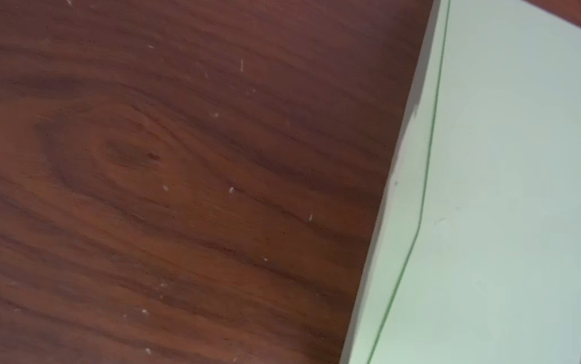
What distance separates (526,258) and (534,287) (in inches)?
0.49

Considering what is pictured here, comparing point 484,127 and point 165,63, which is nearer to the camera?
point 165,63

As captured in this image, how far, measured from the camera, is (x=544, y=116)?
17.7cm

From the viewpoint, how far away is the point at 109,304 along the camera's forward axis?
135 mm

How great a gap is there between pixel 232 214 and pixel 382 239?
6.2 centimetres

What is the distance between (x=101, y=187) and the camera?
5.44 inches

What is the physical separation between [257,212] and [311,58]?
0.063 metres

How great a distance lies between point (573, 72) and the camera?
0.597ft

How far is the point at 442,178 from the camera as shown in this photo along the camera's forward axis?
0.164 m

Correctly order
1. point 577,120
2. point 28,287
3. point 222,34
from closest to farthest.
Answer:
point 28,287, point 222,34, point 577,120

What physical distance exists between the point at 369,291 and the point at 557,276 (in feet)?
0.299

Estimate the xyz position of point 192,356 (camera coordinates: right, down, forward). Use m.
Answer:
(-0.037, 0.061, 0.138)

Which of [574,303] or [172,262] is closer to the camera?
[172,262]

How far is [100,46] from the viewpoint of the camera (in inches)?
5.63

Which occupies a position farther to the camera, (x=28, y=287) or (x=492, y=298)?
(x=492, y=298)

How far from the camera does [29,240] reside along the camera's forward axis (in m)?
0.131

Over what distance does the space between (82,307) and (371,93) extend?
0.135 metres

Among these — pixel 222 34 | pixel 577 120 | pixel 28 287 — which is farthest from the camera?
pixel 577 120

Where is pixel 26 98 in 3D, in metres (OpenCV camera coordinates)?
(-0.093, -0.027, 0.136)

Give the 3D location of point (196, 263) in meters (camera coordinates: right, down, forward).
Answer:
(-0.036, 0.030, 0.142)

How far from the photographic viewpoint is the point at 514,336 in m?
0.164

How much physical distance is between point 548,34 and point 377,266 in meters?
0.131

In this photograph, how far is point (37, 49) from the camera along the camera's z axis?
0.138 metres
